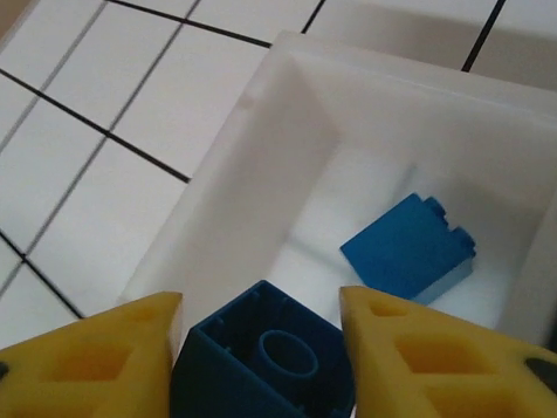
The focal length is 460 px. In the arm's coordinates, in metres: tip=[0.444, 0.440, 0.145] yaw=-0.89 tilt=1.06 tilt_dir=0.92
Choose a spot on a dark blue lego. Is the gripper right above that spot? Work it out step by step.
Dark blue lego: pixel (268, 358)
Where the gripper would land: (275, 320)
Gap right in the image: about 0.002 m
Gap up in the image: about -0.008 m
Image right, in the arm's axes = (cos(yaw), sin(yaw)) = (cos(-0.89), sin(-0.89)) = (0.629, -0.777)
Image up, in the arm's axes = (-sin(yaw), cos(yaw)) = (0.777, 0.629)
Move = gap right * image right + gap up * image up = 0.002 * (0.629, -0.777) + (-0.008) * (0.777, 0.629) = (-0.005, -0.007) m
Goal = tip + move = (0.444, 0.440) + (-0.005, -0.007) = (0.439, 0.433) m
Length of the move = sqrt((-0.005)^2 + (-0.007)^2) = 0.009 m
Lined up (within 0.02 m)? 0.009 < 0.02, so yes
